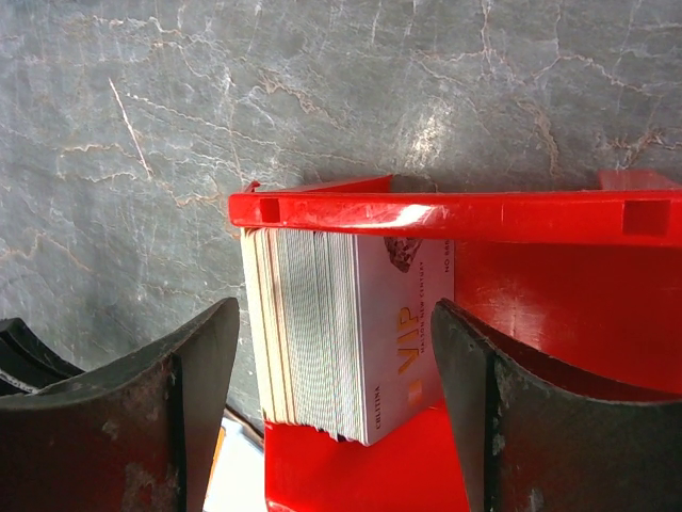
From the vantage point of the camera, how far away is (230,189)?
0.765 ft

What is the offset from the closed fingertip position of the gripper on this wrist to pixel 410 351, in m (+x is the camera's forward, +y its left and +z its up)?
(0.009, -0.029, -0.018)

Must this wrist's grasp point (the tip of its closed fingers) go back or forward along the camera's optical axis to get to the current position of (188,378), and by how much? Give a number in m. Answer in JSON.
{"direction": "back", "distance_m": 0.050}

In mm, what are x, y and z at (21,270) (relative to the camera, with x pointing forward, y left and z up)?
(393, 302, -12)

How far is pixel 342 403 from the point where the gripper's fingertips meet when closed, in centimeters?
3.6

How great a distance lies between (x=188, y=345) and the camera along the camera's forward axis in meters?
0.10

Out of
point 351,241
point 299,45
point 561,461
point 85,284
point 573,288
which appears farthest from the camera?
point 85,284

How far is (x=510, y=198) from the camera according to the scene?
0.280 feet

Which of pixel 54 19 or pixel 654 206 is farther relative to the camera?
pixel 54 19

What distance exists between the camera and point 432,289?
0.16m

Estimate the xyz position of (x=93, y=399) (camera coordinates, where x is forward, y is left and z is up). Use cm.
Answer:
(6.6, 3.9, -2.3)

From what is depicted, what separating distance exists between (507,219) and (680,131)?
9.2cm

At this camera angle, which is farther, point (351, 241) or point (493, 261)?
point (493, 261)

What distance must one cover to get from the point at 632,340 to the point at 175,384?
153 millimetres

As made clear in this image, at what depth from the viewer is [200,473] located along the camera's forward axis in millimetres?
108

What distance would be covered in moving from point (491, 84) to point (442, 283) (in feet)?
0.25

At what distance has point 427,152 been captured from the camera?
0.569ft

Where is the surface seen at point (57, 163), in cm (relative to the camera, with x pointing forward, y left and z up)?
(31.8, 21.7, 7.2)

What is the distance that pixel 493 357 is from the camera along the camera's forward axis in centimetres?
9.2

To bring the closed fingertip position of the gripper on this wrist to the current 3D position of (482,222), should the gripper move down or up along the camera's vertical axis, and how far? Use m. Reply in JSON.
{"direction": "up", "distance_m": 0.025}

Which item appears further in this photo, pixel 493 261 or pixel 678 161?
pixel 493 261

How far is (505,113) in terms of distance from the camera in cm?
15.5

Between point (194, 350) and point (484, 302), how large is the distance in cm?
11.9

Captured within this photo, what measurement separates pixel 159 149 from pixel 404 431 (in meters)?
0.21

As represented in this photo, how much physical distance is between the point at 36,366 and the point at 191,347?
24.7cm

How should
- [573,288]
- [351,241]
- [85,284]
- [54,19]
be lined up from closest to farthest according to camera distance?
1. [351,241]
2. [573,288]
3. [54,19]
4. [85,284]

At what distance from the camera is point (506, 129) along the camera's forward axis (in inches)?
6.15
